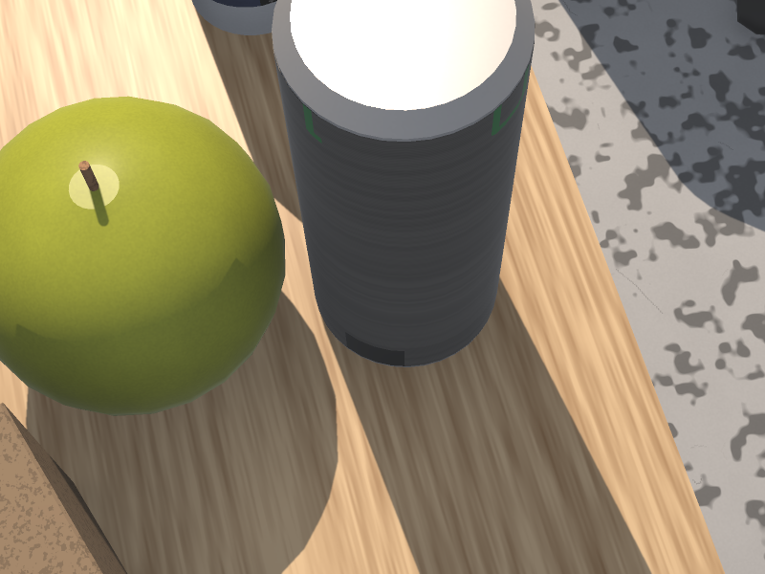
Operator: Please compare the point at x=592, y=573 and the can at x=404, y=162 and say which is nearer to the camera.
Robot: the can at x=404, y=162
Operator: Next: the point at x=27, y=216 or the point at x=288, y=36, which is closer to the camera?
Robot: the point at x=288, y=36
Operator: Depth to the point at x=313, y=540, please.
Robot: 35.1 centimetres
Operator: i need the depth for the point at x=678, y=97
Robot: 40.6 centimetres
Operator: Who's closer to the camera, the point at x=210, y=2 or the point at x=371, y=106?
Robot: the point at x=371, y=106
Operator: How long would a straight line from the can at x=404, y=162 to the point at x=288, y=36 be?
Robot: 3.4 centimetres
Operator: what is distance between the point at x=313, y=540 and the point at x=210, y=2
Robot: 17.1 centimetres
